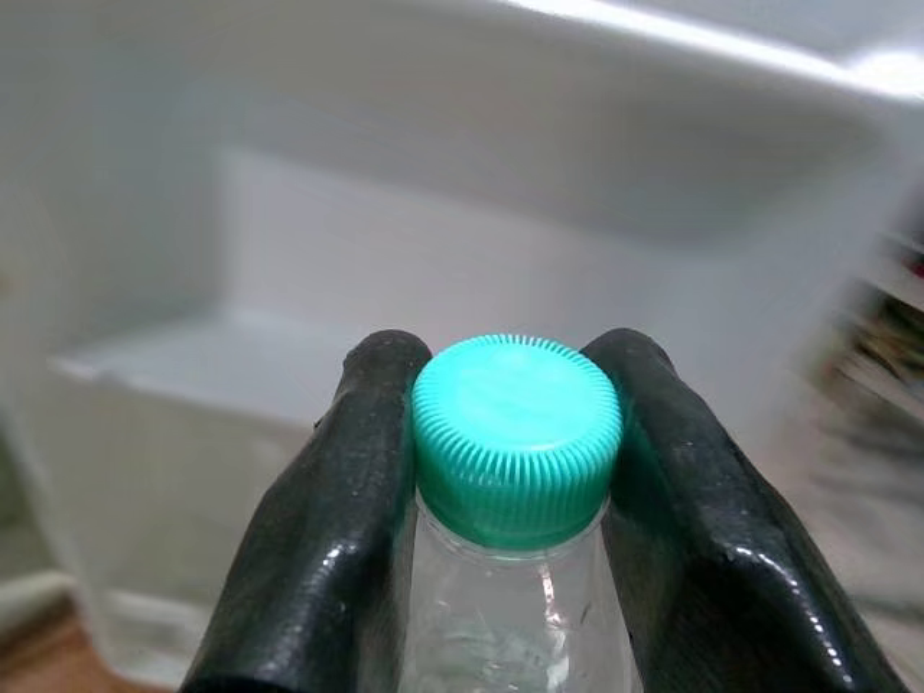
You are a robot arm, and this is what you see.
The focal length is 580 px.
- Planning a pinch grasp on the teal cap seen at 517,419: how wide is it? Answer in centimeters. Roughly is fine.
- 3 cm
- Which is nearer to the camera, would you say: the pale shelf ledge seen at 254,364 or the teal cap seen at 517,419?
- the teal cap
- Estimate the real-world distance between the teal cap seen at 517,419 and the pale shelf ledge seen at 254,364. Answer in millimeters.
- 276 mm
